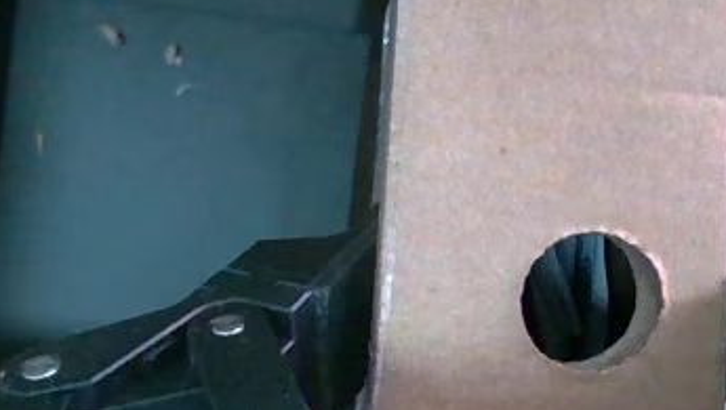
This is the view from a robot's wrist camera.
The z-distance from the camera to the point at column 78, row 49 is 17.9 in.
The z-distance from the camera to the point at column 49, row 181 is 18.1 in.
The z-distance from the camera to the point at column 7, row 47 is 18.1 in.
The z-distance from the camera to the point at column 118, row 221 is 18.2 in.
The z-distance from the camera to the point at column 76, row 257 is 18.2 in.
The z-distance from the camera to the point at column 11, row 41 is 18.0 in.
